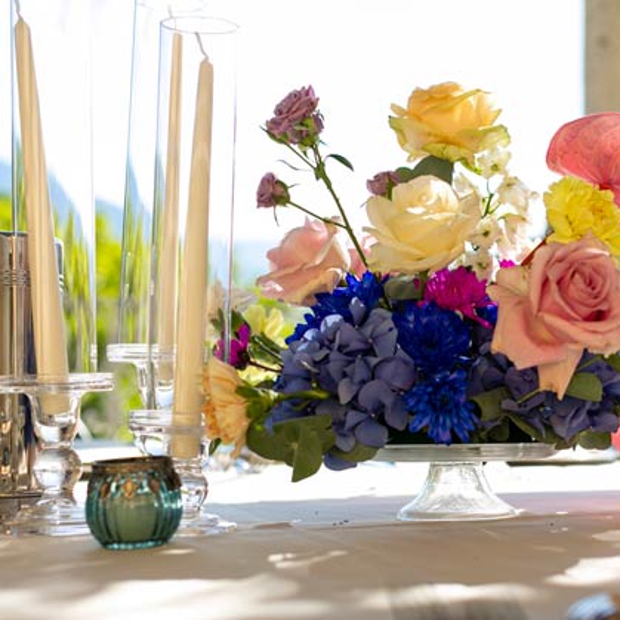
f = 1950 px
Guess how far the slim glass candle holder at 188,247 is from the lens.
(A) 0.60 m
(B) 0.96 m
(C) 2.44 m
(D) 1.53 m
D
Give the depth of the floral centerpiece at 457,287 relative to the camera.
(A) 1.56 m
(B) 3.32 m
A
Report the depth value at the teal votive holder at 133,502.
(A) 0.74 m
(B) 1.39 m
(C) 4.95 m
(D) 2.63 m
B
Please tell me the depth of the tall white taper candle at 193,274 as seen from the camera.
(A) 1.07 m
(B) 0.75 m
(C) 0.52 m
(D) 1.53 m
D
Report the depth value at the point at 463,326.
(A) 0.66 m
(B) 1.56 m
(C) 1.01 m
(D) 2.40 m
B
How far away from the viewer does the point at 34,339 sit?
(A) 1.54 m
(B) 2.87 m
(C) 5.37 m
(D) 10.04 m
A
